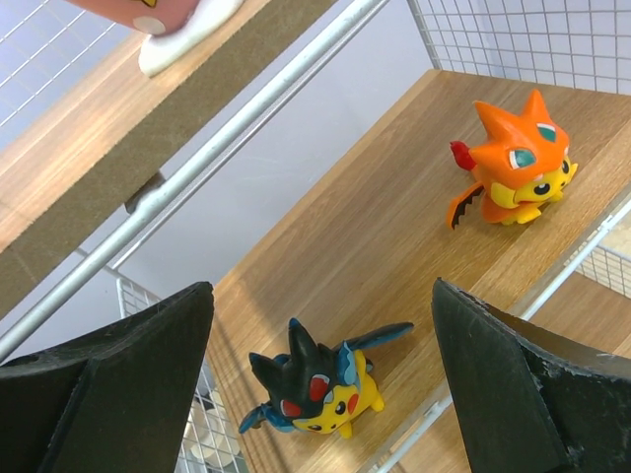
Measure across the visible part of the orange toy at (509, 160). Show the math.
Actual span: about 5.9 cm
Edge pixels: (505, 111), (514, 222)
Span in pixels = sqrt((514 - 505)^2 + (222 - 111)^2) = 111 px
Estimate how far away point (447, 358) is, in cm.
13.0
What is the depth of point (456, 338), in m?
0.12
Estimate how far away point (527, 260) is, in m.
0.20
